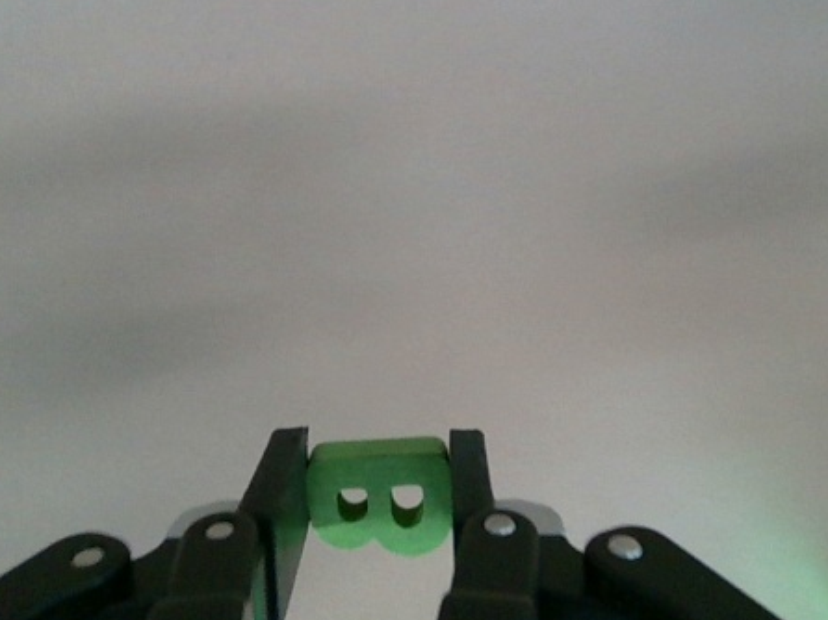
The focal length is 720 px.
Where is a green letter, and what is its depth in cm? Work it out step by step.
Pixel: (377, 496)
Edges: (379, 440), (379, 544)
Size in pixels = 544 − 440 = 104 px
Real size ≈ 2.2 cm
Distance from the camera = focal length × real size / size in pixels = 720 × 2.2 / 104 = 15.2 cm
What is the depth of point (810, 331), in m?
0.400
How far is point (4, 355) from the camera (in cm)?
37.7
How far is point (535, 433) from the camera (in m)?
0.411
